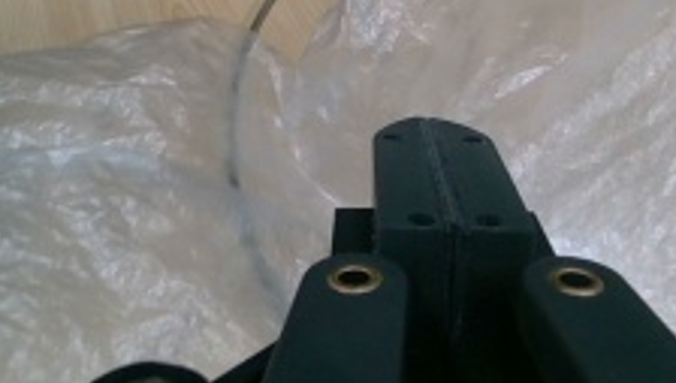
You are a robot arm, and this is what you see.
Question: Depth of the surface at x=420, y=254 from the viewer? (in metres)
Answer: 0.080m

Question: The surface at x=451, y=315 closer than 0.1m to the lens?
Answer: Yes

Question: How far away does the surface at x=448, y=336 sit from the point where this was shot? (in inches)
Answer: 3.3in

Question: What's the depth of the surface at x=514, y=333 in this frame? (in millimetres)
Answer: 80mm

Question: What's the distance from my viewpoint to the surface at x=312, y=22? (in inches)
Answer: 14.3in

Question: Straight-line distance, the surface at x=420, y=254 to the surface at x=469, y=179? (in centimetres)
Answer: 1.8cm

